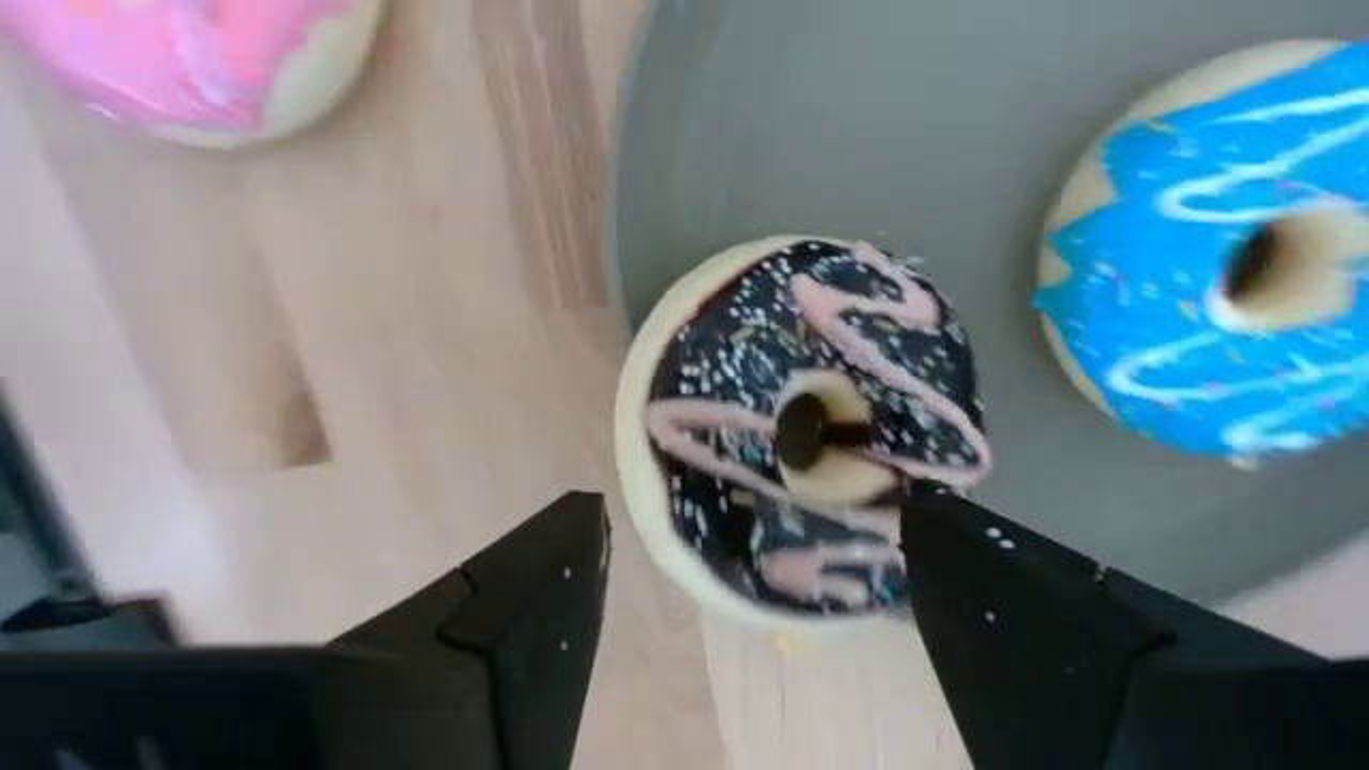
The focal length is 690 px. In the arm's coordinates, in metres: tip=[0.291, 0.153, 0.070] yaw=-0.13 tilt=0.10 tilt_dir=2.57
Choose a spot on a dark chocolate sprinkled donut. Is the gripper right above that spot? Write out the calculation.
Dark chocolate sprinkled donut: at (803, 428)
Spot straight below the gripper: (754, 469)
Gap right in the image ~ 0.009 m
Gap up in the image ~ 0.002 m
Image right, in the arm's axes = (cos(yaw), sin(yaw)) = (cos(-0.13), sin(-0.13)) = (0.992, -0.130)
Image up, in the arm's axes = (-sin(yaw), cos(yaw)) = (0.130, 0.992)
Move = gap right * image right + gap up * image up = 0.009 * (0.992, -0.130) + 0.002 * (0.130, 0.992) = (0.009, 0.001) m
Goal = tip + move = (0.291, 0.153) + (0.009, 0.001) = (0.300, 0.154) m
Distance to move = sqrt(0.009**2 + 0.001**2) = 0.009 m
Lined up (within 0.02 m)? 0.009 < 0.02, so yes
